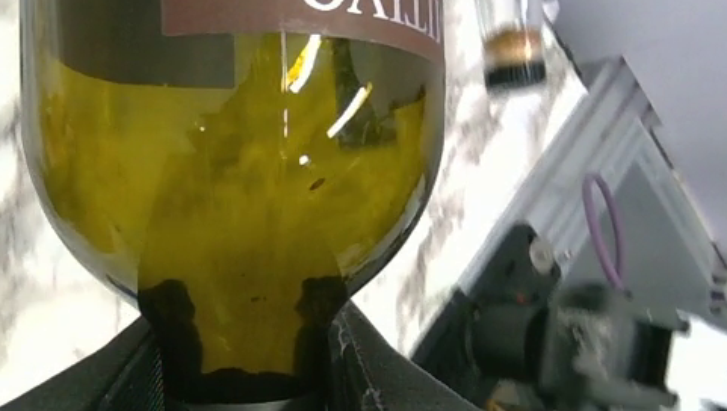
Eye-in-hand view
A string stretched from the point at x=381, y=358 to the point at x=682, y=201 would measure 707 millimetres.
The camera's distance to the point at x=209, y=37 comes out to 85 millimetres.
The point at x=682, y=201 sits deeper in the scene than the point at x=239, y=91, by 642 millimetres.
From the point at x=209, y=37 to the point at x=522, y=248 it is 509 millimetres.
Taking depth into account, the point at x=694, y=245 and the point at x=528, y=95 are 291 millimetres apart.
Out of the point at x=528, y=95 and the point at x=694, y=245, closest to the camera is the point at x=528, y=95.
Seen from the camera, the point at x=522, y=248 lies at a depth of 567 millimetres.
